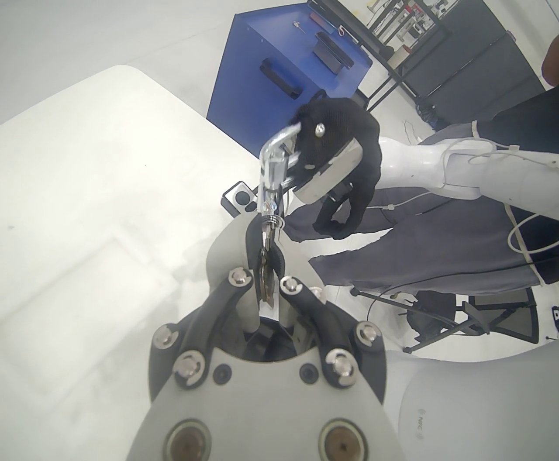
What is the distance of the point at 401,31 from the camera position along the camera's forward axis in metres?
3.35

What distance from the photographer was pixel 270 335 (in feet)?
2.83

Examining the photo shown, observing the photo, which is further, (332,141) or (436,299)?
(436,299)

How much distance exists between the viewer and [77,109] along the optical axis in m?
0.43

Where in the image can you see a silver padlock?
(271, 171)

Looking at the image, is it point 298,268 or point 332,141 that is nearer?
point 298,268

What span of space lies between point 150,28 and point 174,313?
82.69 inches

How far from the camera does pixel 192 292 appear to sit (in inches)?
16.22

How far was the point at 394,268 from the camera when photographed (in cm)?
59.4

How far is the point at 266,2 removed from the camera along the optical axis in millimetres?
2429

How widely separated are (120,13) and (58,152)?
1875mm

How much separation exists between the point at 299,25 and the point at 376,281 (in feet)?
3.19

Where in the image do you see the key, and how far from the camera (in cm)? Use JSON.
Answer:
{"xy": [266, 270], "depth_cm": 12.1}

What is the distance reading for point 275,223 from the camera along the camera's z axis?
0.413ft

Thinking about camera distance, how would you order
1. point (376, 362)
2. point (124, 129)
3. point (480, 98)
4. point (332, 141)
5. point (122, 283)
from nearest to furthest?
point (376, 362)
point (332, 141)
point (122, 283)
point (124, 129)
point (480, 98)

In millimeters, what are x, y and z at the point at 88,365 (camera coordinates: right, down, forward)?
(-282, 207, 299)

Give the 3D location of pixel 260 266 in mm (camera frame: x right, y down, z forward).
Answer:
(-6, 20, 117)

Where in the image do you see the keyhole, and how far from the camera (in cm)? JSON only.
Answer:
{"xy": [271, 220], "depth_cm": 12.5}

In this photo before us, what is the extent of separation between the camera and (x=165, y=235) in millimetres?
429

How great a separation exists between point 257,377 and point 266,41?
0.76 metres
